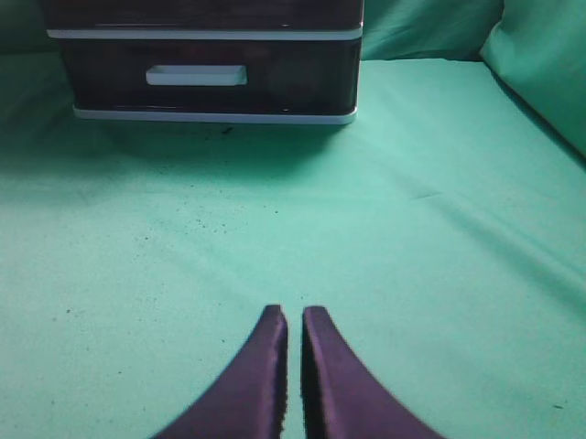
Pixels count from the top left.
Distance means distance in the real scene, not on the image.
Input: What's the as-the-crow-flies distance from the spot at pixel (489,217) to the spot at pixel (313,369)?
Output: 30.5 centimetres.
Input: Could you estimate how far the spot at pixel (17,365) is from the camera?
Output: 26.3 centimetres.
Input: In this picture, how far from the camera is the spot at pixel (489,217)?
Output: 35.3 centimetres.
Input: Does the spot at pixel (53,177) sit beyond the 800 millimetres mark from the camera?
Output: Nope.
